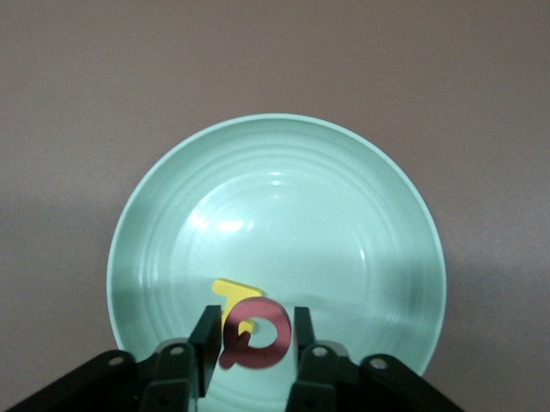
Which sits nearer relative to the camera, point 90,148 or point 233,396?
point 233,396

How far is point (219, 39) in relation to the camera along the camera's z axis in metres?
0.24

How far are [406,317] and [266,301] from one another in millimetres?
97

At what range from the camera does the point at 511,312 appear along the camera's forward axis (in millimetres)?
213

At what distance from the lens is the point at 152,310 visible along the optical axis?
0.692 feet

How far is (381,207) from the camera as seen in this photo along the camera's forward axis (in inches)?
8.18

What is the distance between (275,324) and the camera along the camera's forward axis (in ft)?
0.50

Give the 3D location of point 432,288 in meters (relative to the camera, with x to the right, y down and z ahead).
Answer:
(0.090, 0.046, 0.193)

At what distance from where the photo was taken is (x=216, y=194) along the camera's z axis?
0.22m

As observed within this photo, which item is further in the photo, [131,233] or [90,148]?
[90,148]

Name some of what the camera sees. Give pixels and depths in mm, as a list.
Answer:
- mint plate (378, 249): 210 mm

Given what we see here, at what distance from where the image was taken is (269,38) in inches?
9.27

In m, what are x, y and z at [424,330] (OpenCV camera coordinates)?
(0.085, 0.070, 0.192)

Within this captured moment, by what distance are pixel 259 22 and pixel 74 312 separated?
24.0 centimetres

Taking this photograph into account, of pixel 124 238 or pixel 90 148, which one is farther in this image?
pixel 90 148

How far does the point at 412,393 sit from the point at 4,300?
0.861 ft

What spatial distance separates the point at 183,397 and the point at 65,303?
18.1cm

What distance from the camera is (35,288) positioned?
227mm
